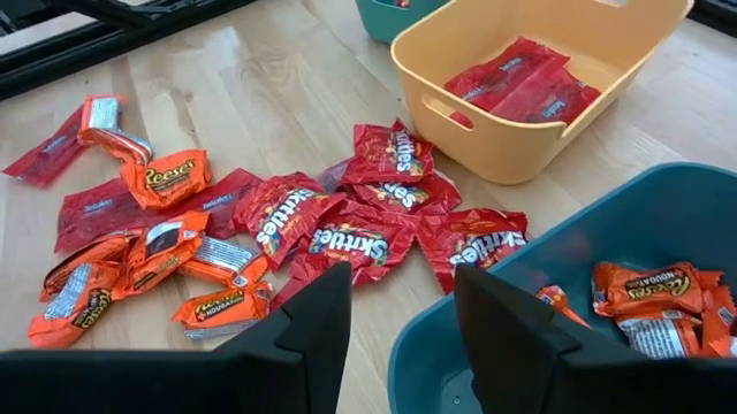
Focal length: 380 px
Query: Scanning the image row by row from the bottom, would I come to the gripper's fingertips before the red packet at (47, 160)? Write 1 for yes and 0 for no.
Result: 1.
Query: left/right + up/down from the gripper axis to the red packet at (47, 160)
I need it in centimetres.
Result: 34cm to the left, then 3cm down.
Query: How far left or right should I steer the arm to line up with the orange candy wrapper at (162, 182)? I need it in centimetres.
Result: 19cm to the left.
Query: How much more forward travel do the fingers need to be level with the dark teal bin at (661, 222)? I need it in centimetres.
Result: 10cm.
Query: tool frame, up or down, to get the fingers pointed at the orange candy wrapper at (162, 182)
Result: Down.
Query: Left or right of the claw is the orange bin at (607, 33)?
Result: Right.
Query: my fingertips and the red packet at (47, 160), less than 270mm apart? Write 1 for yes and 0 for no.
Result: 0
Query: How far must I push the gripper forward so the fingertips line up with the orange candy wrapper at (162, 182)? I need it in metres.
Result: 0.21m.
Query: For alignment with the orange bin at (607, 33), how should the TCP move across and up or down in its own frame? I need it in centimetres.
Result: 20cm to the right, then 9cm up.
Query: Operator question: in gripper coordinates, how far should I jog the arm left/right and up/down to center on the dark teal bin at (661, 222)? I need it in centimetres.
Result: 16cm to the right, then 3cm down.
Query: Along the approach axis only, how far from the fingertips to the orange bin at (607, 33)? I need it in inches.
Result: 10in.
